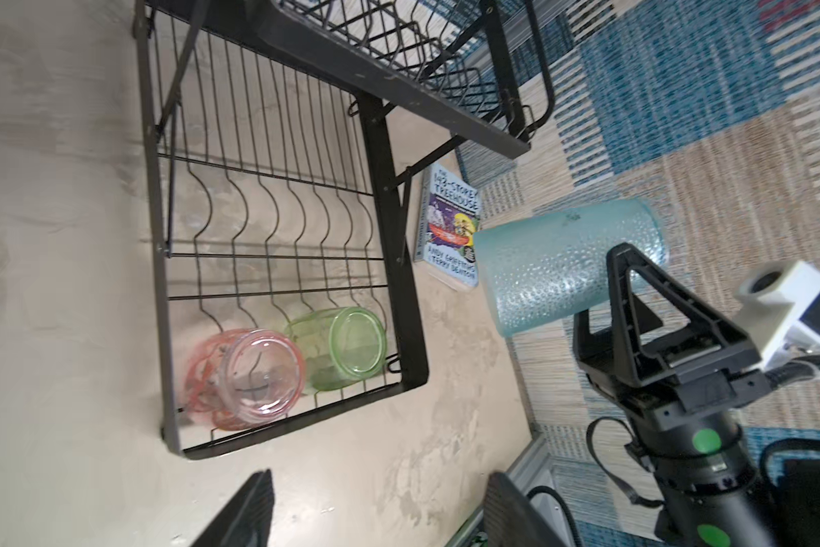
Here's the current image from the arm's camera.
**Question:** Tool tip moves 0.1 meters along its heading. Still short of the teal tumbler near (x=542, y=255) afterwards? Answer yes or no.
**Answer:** yes

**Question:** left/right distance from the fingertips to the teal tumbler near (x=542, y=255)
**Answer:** right: 0.108 meters

